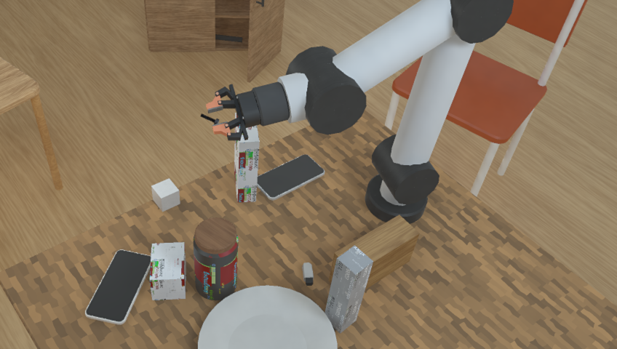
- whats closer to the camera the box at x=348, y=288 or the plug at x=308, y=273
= box
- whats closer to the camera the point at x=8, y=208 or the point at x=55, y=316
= point at x=55, y=316
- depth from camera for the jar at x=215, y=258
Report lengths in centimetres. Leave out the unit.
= 101.5
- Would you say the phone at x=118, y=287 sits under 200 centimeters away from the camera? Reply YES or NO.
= YES
